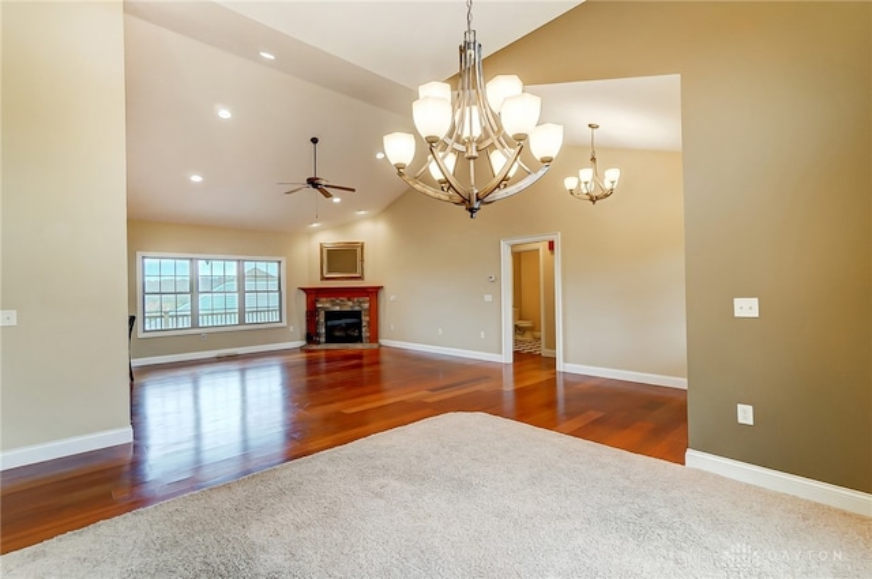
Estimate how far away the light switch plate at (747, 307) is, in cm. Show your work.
Edges: (733, 307), (759, 307)
True span ≈ 16.5 cm
Span in pixels = 759 - 733 = 26 px
Focal length ≈ 400 px
Distance from the camera = focal length * true span / span in pixels = 400 * 16.5 / 26 = 253.8 cm
